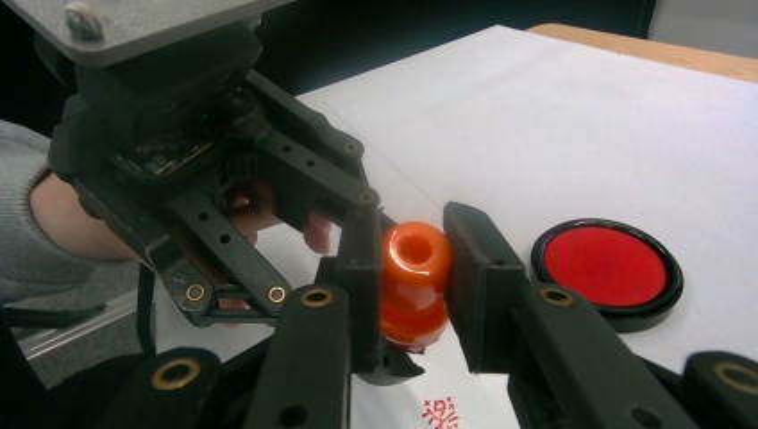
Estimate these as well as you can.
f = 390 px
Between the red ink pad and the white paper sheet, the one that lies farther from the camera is the white paper sheet.
